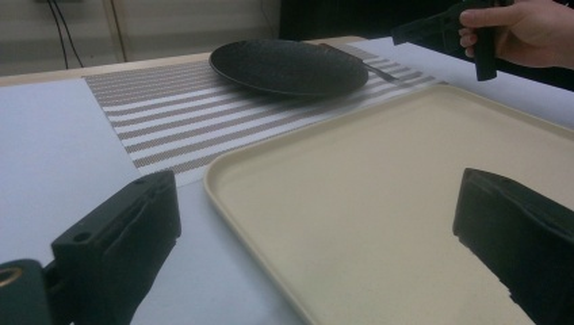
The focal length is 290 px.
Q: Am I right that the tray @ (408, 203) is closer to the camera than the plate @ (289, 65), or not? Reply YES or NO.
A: YES
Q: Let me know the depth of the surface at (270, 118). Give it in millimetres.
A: I'd estimate 310 millimetres.
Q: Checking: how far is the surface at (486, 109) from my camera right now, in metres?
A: It's about 0.378 metres away.
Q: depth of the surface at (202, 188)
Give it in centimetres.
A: I'd estimate 21.7 centimetres.
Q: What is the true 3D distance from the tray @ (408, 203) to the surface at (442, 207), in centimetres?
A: 2.6 centimetres
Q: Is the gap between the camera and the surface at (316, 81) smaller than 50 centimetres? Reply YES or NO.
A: YES
